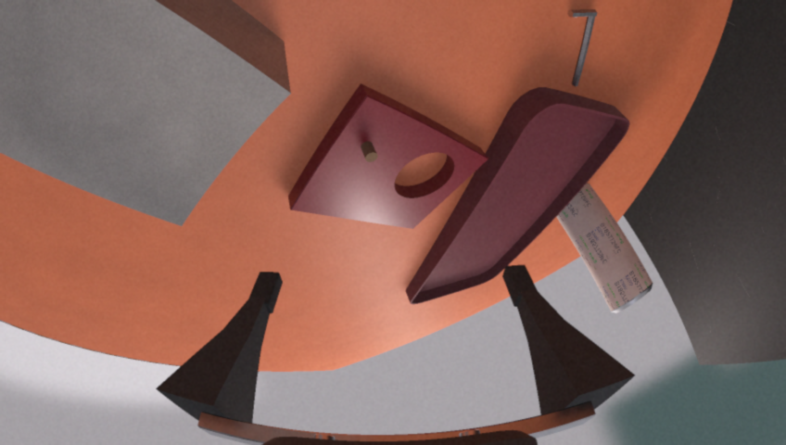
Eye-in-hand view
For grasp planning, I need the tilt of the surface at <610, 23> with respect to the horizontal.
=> 0 degrees
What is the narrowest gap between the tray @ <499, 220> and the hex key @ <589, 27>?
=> 0.7 cm
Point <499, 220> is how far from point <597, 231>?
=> 10.2 cm
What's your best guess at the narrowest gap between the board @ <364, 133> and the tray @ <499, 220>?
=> 0.6 cm
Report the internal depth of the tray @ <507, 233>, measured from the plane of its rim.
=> 1.4 cm
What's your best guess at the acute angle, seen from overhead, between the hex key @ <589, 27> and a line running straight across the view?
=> 80 degrees
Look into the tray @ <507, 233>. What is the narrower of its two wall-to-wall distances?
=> 12.9 cm
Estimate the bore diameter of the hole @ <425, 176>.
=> 3.5 cm
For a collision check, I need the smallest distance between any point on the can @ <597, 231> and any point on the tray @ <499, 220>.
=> 0.5 cm
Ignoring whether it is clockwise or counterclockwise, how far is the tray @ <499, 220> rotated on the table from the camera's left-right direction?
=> 78 degrees
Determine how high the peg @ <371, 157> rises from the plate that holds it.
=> 0.8 cm
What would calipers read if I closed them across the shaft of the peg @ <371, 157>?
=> 0.5 cm
